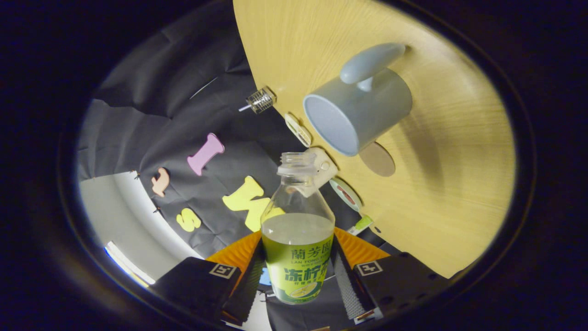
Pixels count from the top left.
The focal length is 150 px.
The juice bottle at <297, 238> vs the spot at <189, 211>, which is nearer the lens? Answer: the juice bottle at <297, 238>
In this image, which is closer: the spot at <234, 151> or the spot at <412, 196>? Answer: the spot at <412, 196>
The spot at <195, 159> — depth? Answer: 78.2 centimetres
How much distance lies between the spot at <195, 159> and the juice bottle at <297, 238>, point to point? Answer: 96.1 centimetres
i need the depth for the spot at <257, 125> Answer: 75.9 centimetres
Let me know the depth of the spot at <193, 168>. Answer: 79.2 centimetres
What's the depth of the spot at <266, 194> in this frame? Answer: 83.4 centimetres
